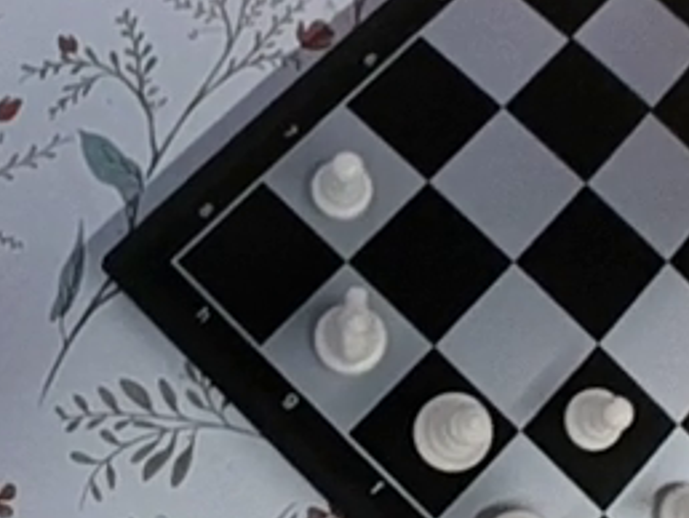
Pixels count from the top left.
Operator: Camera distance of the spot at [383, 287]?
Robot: Roughly 23.7 centimetres.
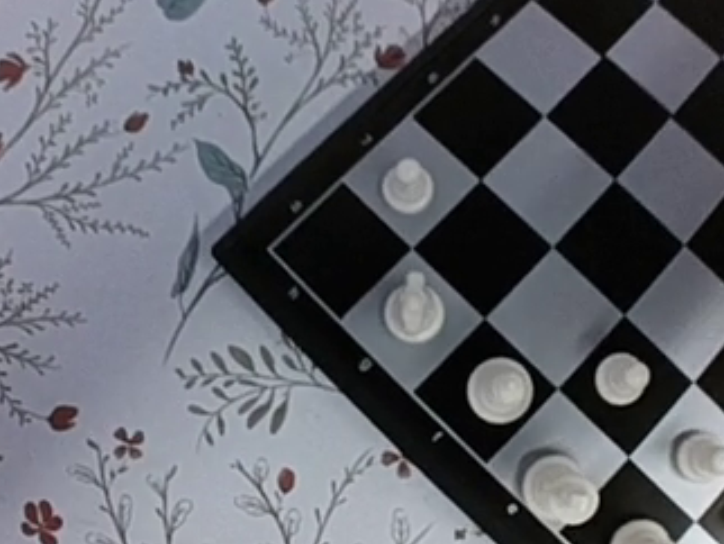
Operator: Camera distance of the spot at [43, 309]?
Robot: Roughly 26.2 centimetres.
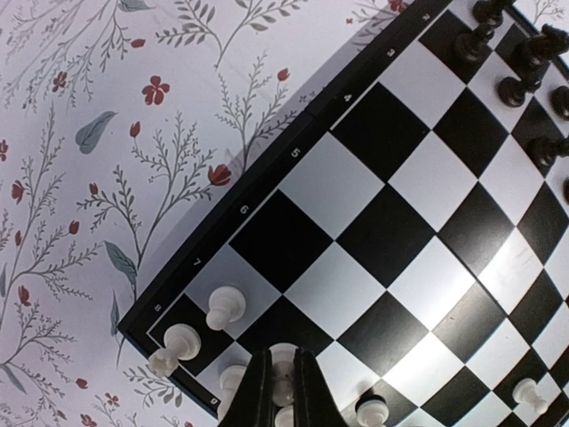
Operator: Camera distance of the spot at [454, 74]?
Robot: Roughly 11.6 centimetres.
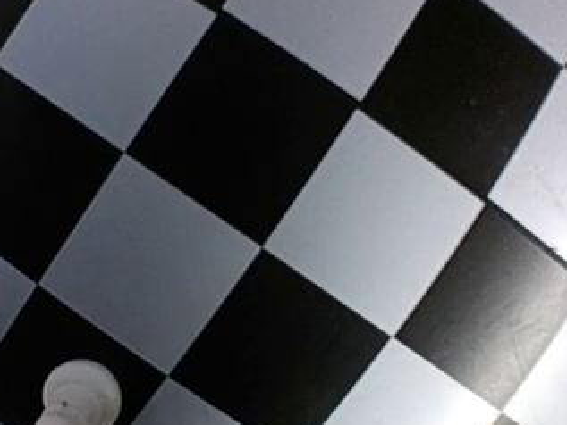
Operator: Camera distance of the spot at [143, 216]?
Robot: Roughly 11.2 centimetres.
